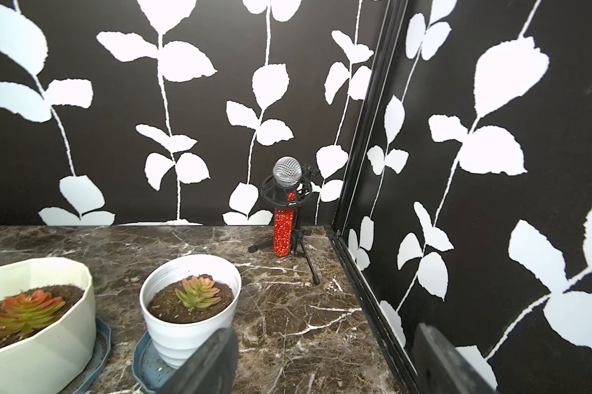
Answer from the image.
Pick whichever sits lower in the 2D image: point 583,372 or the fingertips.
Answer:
point 583,372
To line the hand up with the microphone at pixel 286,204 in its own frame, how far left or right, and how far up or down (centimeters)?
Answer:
left 6.9, then down 13.0
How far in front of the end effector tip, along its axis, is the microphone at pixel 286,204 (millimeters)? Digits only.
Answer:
337
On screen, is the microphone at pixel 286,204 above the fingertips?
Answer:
yes
